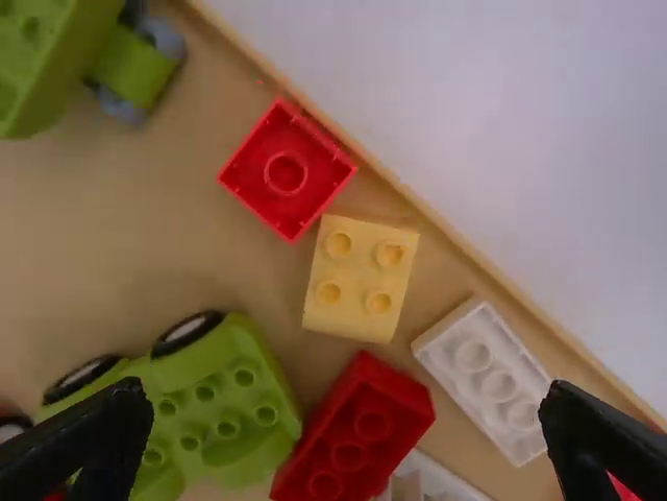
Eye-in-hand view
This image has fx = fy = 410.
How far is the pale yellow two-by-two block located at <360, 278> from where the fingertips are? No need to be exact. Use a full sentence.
Distance from the claw tips to the pale yellow two-by-two block located at <360, 278> is estimated at 5 centimeters.
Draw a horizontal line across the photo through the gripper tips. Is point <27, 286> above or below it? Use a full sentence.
Point <27, 286> appears above the gripper tips in the photo.
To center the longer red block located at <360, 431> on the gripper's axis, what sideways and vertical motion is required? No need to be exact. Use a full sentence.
To line the gripper up with the longer red block located at <360, 431> in its own frame, it should move 1 centimeter right and 5 centimeters down.
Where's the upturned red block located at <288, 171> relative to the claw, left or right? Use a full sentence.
To line up with the upturned red block located at <288, 171>, the gripper must shift left.
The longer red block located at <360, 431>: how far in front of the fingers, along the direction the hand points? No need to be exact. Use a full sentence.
The axial distance from the jaws to the longer red block located at <360, 431> is 3 centimeters.
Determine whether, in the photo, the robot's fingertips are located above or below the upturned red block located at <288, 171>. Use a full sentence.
The robot's fingertips appear below the upturned red block located at <288, 171> in the photo.
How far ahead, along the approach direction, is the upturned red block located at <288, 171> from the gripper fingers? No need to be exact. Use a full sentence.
Moving straight along its axis, the tool tip reaches the level of the upturned red block located at <288, 171> after 5 centimeters.
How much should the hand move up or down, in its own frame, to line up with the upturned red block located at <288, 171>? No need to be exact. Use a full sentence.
Looking through the wrist camera, the vertical separation between the gripper's forward line and the upturned red block located at <288, 171> is 4 centimeters up.
